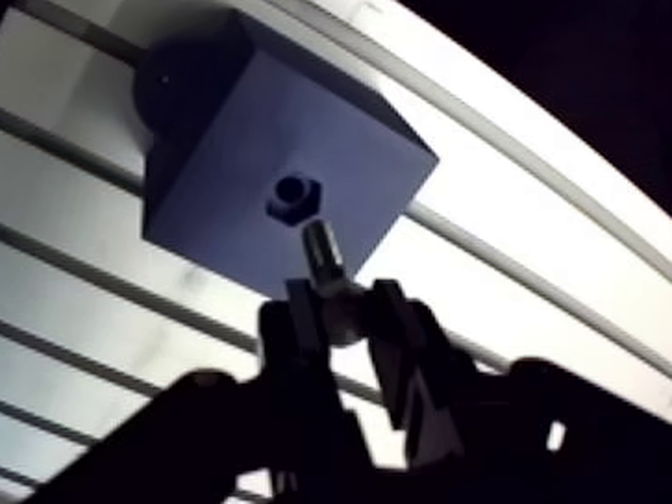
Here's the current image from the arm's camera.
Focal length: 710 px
Operator: How far is the spot at pixel (100,104) beyond the spot at pixel (387,377) as seen from the camera (cm)?
Robot: 11.5 centimeters
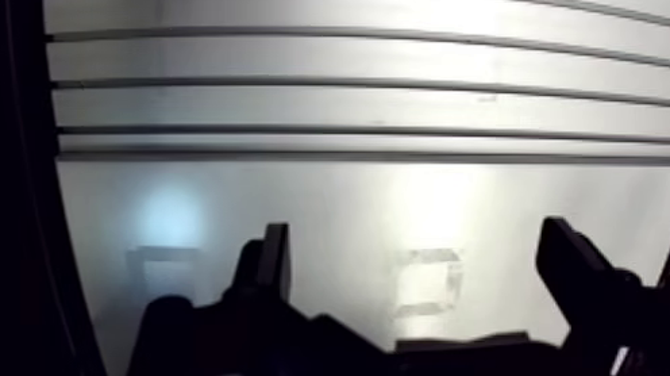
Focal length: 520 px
Operator: How far is the spot at pixel (400,118) beyond the spot at pixel (261,257) as seen from the camera (cm)?
Robot: 38.4 centimeters
